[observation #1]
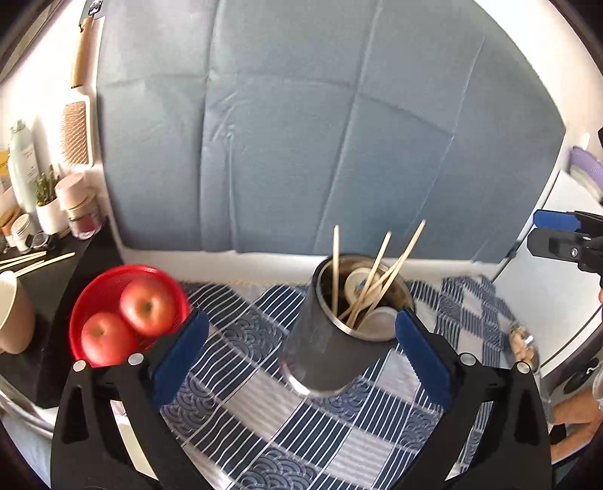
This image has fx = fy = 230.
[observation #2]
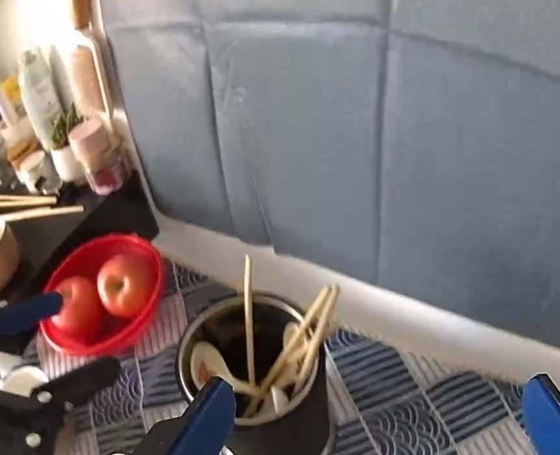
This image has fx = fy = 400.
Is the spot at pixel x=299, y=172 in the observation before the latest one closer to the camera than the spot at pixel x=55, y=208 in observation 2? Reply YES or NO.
YES

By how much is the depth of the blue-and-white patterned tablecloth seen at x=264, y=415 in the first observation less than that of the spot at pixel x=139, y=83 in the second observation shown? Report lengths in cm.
24.9 centimeters

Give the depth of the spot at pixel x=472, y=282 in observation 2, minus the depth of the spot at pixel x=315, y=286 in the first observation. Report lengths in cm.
18.7 centimeters

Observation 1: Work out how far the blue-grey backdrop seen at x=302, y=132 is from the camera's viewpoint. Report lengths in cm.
around 29.2 centimeters

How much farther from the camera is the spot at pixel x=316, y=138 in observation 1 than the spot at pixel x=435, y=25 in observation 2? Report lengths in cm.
4.9 centimeters

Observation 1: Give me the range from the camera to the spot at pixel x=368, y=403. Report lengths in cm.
around 25.9 centimeters

